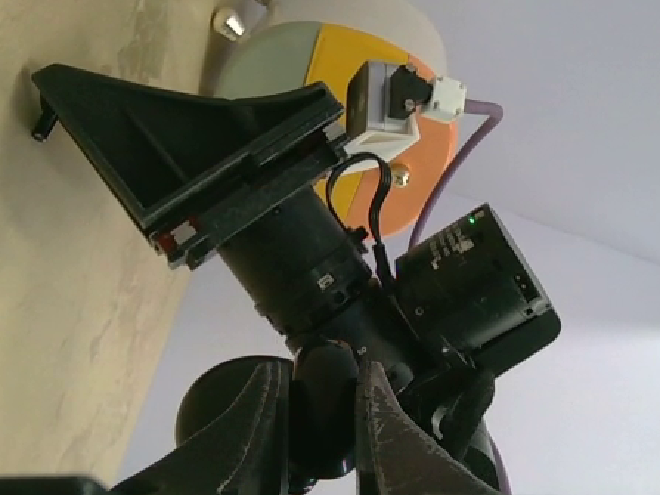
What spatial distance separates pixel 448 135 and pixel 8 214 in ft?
1.275

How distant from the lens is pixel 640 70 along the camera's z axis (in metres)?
0.683

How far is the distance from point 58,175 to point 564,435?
37.35 inches

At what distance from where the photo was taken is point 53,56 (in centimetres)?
27.1

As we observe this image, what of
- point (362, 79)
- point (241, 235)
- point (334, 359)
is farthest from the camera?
point (362, 79)

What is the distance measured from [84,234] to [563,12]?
55.7cm

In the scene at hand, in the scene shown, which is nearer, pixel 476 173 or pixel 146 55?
pixel 146 55

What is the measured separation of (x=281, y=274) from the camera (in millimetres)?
265

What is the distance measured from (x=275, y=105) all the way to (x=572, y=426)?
3.094ft

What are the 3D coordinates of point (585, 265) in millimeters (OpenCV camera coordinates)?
(490, 34, 1078)

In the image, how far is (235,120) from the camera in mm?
258

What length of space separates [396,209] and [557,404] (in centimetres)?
61.2

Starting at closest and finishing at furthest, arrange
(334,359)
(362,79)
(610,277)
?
1. (334,359)
2. (362,79)
3. (610,277)

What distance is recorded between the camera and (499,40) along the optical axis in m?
0.706

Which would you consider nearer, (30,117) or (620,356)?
(30,117)

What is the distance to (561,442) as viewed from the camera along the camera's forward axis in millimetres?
979

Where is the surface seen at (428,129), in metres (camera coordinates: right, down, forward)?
(0.093, -0.111, 0.543)

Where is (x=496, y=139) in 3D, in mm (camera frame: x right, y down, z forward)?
(259, -166, 887)

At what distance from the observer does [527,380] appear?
1.000m

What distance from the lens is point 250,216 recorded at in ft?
0.826

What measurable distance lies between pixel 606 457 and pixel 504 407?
21.2 centimetres

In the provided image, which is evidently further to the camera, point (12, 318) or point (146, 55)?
point (146, 55)

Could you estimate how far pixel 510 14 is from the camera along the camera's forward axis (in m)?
0.665
